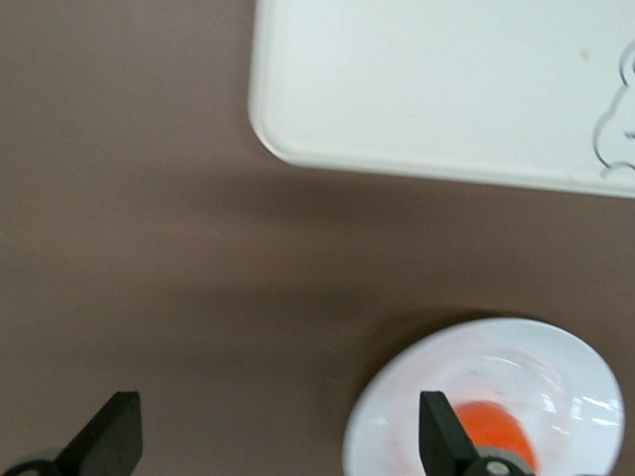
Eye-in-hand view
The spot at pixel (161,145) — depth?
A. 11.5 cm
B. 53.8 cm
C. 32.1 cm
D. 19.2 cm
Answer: C
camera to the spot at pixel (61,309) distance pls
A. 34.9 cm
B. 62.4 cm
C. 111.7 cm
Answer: A
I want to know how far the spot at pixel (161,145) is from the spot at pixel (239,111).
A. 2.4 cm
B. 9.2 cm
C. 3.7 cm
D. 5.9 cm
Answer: D
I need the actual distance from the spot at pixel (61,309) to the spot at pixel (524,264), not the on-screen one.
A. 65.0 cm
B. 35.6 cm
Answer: B
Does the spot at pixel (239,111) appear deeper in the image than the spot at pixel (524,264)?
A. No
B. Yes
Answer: A
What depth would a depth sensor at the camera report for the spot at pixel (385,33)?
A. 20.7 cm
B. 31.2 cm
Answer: B
